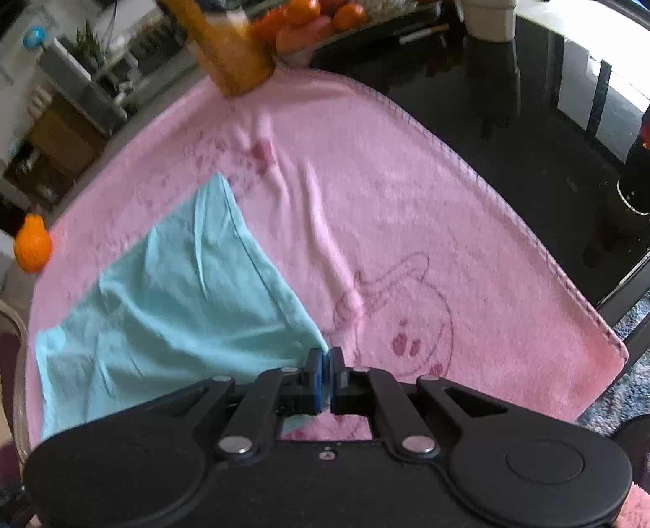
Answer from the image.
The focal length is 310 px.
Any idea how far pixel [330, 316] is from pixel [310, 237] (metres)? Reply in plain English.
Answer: About 0.062 m.
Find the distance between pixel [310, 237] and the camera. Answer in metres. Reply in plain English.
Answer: Close to 0.226 m.
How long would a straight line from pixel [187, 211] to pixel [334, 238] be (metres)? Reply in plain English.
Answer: My estimate is 0.151 m.
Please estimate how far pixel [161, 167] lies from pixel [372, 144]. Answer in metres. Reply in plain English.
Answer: Close to 0.298 m.
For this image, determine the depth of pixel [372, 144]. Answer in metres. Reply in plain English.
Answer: Pixel [372, 144] sits about 0.246 m away.
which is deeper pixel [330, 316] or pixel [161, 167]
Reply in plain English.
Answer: Farther: pixel [161, 167]
